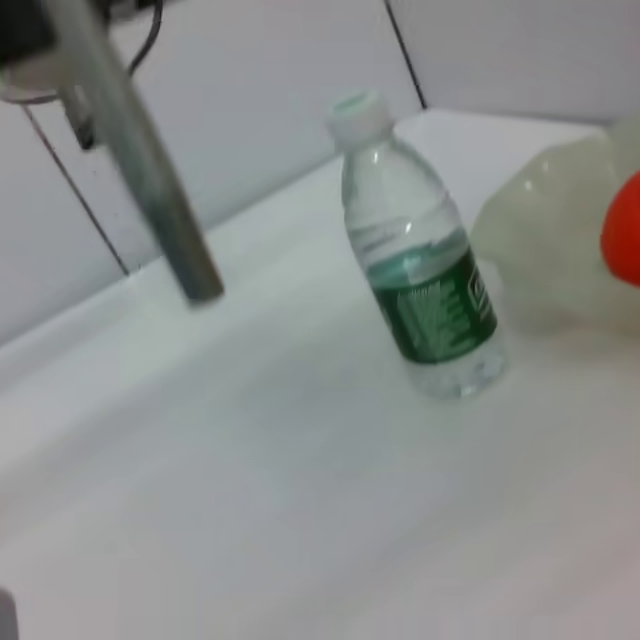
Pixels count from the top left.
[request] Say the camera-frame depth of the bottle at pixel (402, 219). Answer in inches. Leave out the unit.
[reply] 16.3
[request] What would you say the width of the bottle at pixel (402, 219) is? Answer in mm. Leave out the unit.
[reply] 57
